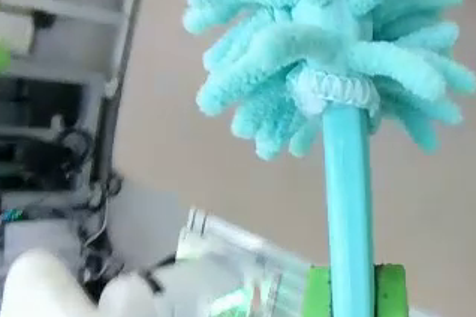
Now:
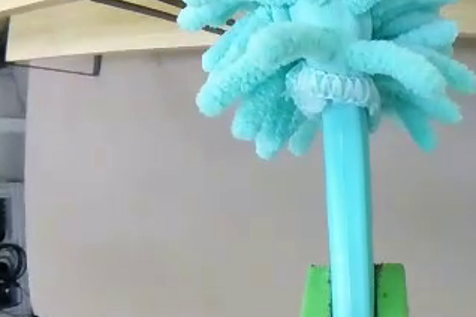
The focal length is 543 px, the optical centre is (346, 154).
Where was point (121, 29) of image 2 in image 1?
out of view
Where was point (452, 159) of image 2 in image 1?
out of view
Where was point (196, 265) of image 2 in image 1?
hidden
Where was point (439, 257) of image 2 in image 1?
out of view
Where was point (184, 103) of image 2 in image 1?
out of view
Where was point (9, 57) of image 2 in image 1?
out of view
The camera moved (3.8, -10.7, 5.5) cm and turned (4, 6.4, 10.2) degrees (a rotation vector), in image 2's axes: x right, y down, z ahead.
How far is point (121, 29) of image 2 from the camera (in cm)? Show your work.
Same point in image 1: out of view, so can't triangulate
Estimated depth ≈ 49.6 cm
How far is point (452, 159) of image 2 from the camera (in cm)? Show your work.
Same point in image 1: out of view, so can't triangulate
Estimated depth ≈ 52.8 cm
